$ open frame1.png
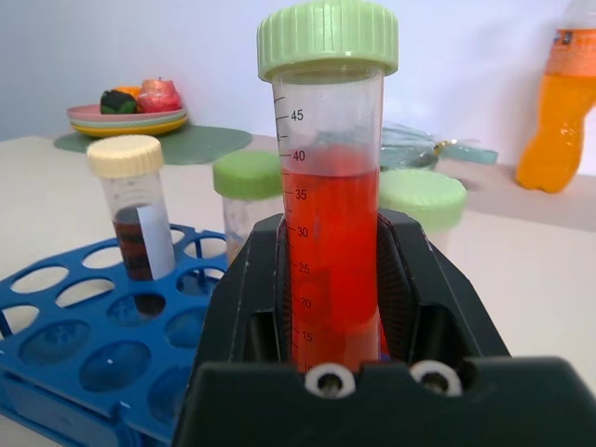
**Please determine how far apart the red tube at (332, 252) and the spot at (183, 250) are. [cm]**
15.9

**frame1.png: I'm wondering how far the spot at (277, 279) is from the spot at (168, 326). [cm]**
11.7

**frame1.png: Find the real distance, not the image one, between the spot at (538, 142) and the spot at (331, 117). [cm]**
45.1

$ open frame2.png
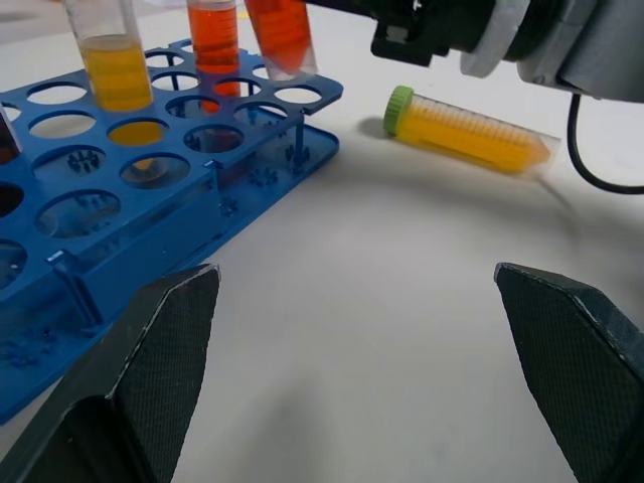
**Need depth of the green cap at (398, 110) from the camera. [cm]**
27.5

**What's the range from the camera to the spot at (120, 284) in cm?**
15.3

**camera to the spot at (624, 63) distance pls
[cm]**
15.3

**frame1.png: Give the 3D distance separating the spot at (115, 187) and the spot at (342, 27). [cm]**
13.7

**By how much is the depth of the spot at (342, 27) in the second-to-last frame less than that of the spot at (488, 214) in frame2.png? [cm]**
16.4

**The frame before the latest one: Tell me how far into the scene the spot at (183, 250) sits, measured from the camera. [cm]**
22.7

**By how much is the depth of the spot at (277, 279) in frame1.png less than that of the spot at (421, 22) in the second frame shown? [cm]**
9.3

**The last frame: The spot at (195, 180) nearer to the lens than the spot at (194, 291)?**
no

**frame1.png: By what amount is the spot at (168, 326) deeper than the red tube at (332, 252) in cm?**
8.0

